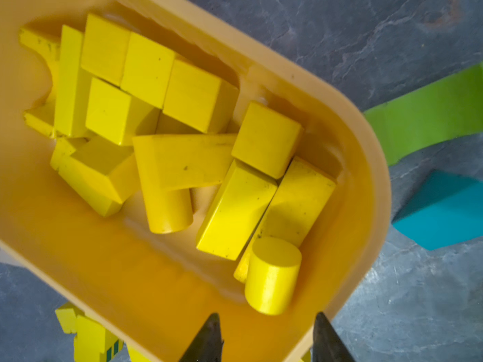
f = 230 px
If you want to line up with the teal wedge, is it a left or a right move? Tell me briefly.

right

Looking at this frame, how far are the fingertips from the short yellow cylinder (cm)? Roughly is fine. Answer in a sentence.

It measures 3 cm.

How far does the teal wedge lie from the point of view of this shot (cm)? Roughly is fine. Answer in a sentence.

It's 11 cm away.

